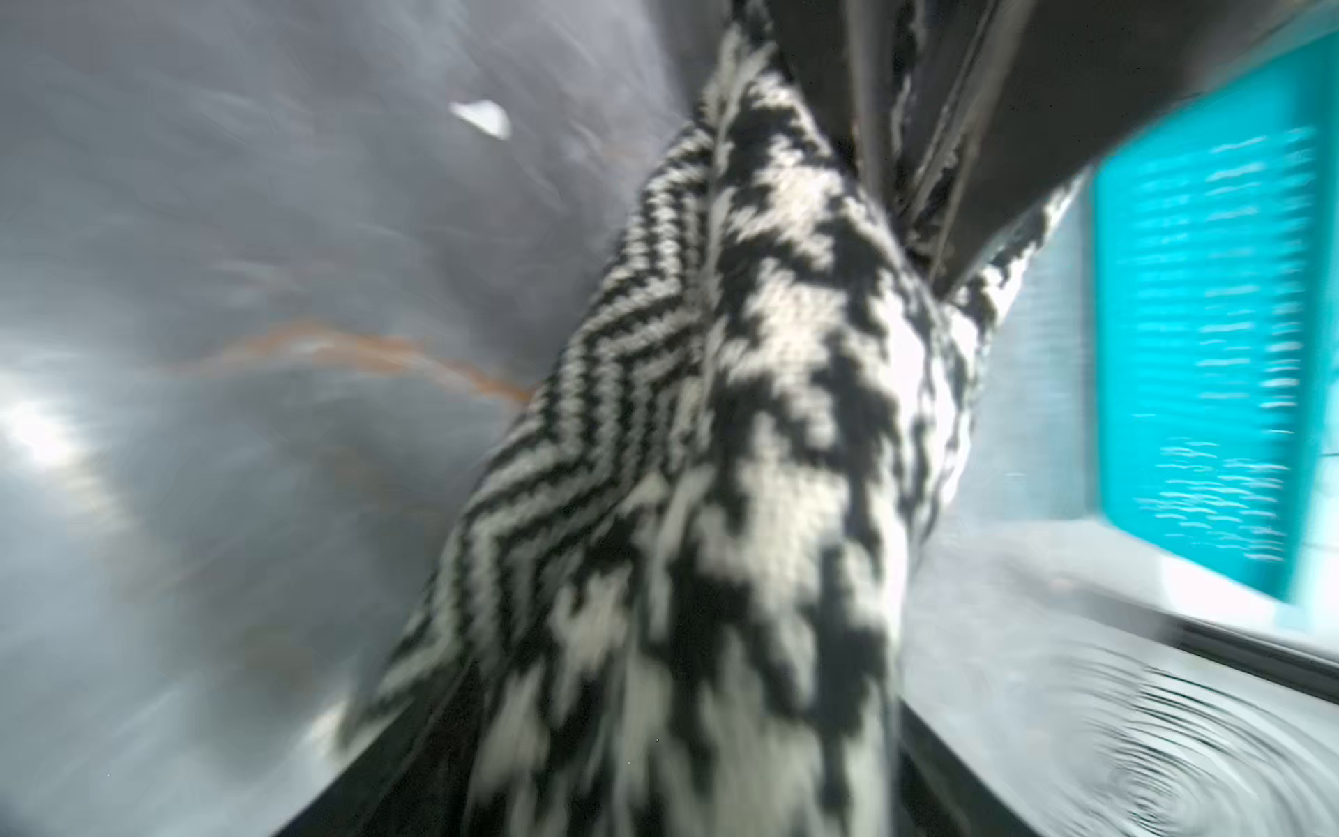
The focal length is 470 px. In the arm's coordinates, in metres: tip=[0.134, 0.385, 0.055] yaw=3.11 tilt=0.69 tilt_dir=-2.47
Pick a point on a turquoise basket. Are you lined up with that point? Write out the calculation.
Turquoise basket: at (1197, 325)
Going straight down, the gripper lands at: (571, 598)
Offset right in the picture ≈ 0.421 m
Offset up in the picture ≈ 0.102 m
Picture right, in the arm's axes = (cos(yaw), sin(yaw)) = (cos(3.11), sin(3.11)) = (-1.000, 0.032)
Picture up, in the arm's axes = (-sin(yaw), cos(yaw)) = (-0.032, -1.000)
Move = offset right × picture right + offset up × picture up = 0.421 × (-1.000, 0.032) + 0.102 × (-0.032, -1.000) = (-0.424, -0.089) m
Goal = tip + move = (0.134, 0.385) + (-0.424, -0.089) = (-0.290, 0.296) m
Length of the move = √((-0.424)² + (-0.089)²) = 0.433 m
Lined up (within 0.02 m)? 0.433 ≥ 0.02, so no
